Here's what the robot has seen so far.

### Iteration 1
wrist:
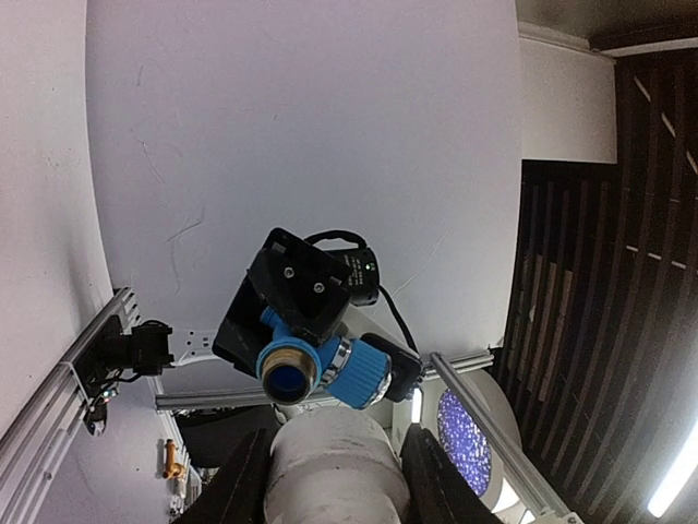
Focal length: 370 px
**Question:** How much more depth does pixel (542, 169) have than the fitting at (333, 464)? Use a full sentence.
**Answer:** How much farther pixel (542, 169) is than the fitting at (333, 464) from the camera: 2.04 meters.

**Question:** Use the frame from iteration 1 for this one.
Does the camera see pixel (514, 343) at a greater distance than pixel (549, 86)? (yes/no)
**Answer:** yes

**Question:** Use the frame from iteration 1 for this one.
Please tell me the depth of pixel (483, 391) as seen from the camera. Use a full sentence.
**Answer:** Along the camera's viewing axis, pixel (483, 391) is 2.70 meters out.


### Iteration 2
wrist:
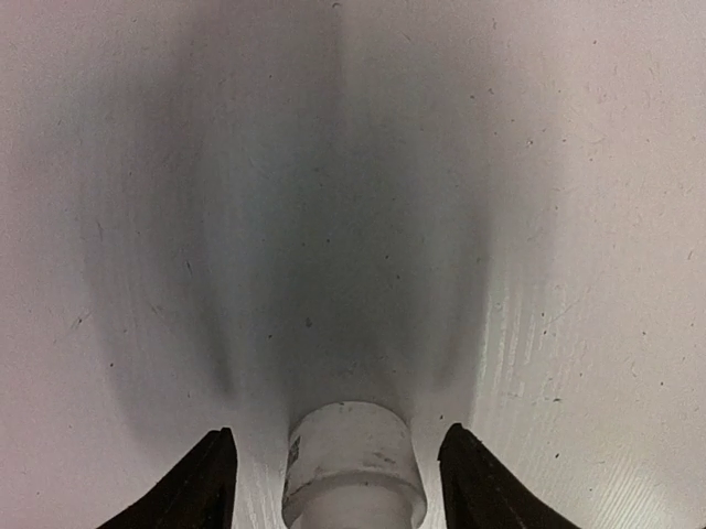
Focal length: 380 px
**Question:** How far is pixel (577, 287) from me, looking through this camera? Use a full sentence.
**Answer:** The camera is separated from pixel (577, 287) by 0.10 meters.

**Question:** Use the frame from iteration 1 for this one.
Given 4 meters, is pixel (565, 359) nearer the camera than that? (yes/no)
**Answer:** yes

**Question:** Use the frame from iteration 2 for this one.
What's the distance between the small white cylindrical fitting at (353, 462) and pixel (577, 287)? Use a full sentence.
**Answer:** Taking depth into account, the small white cylindrical fitting at (353, 462) and pixel (577, 287) are 0.08 meters apart.


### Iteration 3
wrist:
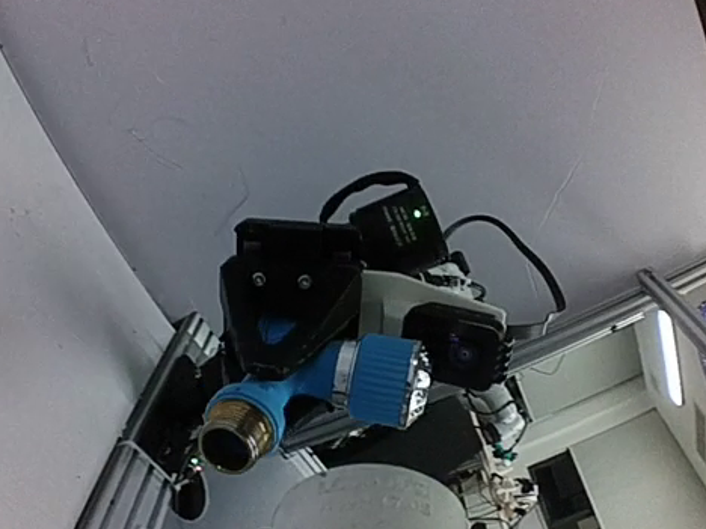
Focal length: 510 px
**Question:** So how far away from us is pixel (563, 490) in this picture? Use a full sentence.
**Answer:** The distance between the lens and pixel (563, 490) is 4.97 meters.

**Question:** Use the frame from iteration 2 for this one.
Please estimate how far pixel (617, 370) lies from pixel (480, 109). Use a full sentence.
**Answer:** The distance of pixel (617, 370) from pixel (480, 109) is about 0.10 meters.

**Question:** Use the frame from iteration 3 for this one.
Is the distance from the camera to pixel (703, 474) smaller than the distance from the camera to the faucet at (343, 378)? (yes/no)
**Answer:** no


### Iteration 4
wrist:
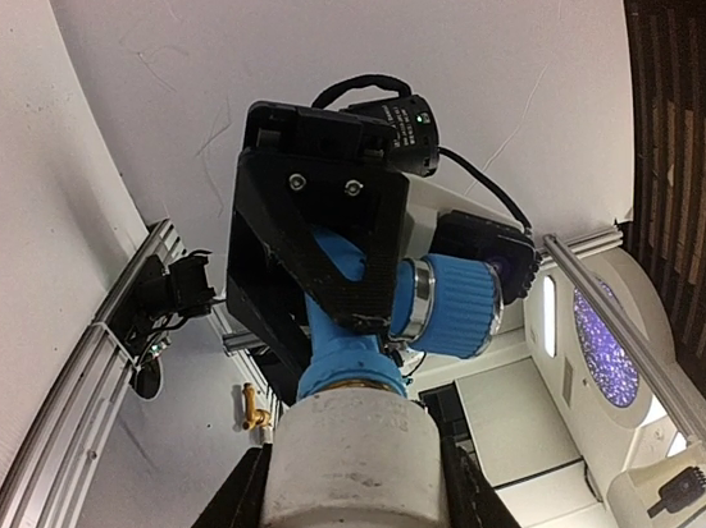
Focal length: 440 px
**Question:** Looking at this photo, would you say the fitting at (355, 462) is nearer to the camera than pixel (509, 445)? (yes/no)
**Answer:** yes


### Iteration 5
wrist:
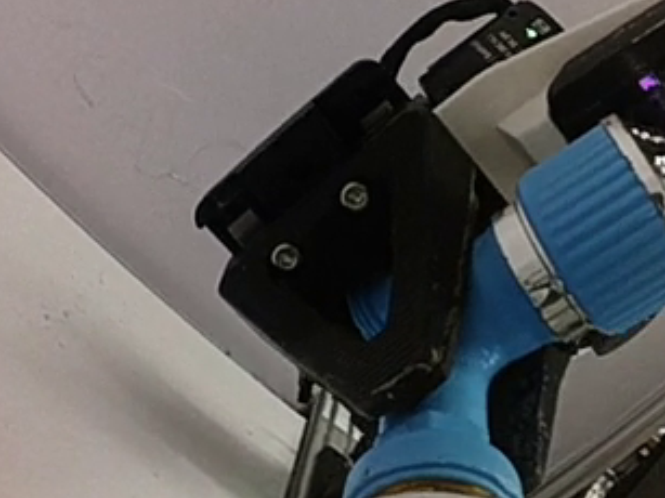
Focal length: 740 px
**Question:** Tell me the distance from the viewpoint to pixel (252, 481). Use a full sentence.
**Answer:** The depth of pixel (252, 481) is 0.72 meters.

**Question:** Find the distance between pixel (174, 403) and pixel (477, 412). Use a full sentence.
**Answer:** The distance of pixel (174, 403) from pixel (477, 412) is about 0.65 meters.

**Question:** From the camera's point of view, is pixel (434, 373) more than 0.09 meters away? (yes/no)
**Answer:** yes

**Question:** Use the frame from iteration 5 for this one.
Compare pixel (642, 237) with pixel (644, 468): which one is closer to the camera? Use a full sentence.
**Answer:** Of pixel (642, 237) and pixel (644, 468), the shallower in depth is pixel (642, 237).

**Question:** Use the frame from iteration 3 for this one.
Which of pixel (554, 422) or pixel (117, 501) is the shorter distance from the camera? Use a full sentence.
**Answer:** Depth-wise, of pixel (554, 422) and pixel (117, 501), the nearer is pixel (117, 501).

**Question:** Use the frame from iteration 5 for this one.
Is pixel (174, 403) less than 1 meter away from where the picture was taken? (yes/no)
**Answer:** yes

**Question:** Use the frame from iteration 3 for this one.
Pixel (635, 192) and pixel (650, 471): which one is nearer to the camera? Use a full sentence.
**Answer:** Depth-wise, of pixel (635, 192) and pixel (650, 471), the nearer is pixel (635, 192).

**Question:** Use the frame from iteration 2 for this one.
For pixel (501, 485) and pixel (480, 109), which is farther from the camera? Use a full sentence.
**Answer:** Of pixel (501, 485) and pixel (480, 109), the camera is farther from pixel (480, 109).

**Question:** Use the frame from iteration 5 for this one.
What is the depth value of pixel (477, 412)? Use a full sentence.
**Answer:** In camera coordinates, pixel (477, 412) has a depth of 0.11 meters.

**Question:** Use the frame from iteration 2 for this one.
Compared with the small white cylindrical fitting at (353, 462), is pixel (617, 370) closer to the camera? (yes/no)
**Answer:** no

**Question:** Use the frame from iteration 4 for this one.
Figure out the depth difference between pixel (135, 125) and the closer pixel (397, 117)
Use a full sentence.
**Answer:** From the viewpoint, pixel (135, 125) is farther than pixel (397, 117) by approximately 0.42 meters.

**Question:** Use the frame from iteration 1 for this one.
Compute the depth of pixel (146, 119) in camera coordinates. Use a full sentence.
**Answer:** Judging by eye, pixel (146, 119) is 0.64 meters from the camera.

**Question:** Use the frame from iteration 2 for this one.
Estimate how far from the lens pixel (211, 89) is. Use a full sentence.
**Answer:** The distance between the lens and pixel (211, 89) is 0.09 meters.

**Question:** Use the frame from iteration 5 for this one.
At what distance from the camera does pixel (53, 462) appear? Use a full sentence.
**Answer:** From where the picture was taken, pixel (53, 462) is about 0.57 meters away.

